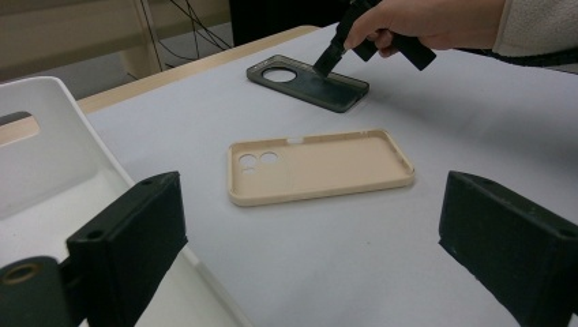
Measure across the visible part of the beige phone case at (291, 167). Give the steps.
Physical size ≈ 17.2 cm
Edges: (228, 176), (403, 154)
Size in the image = √((403 - 228)² + (176 - 154)²) = 176 px
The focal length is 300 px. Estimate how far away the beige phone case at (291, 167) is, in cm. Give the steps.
Depth = focal length · physical size / size in the image = 300 · 17.2 / 176 = 29.3 cm
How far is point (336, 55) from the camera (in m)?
0.368
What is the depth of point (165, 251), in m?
0.083
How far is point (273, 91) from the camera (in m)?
0.412
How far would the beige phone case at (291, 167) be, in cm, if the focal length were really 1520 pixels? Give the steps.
Depth = focal length · physical size / size in the image = 1520 · 17.2 / 176 = 148.5 cm
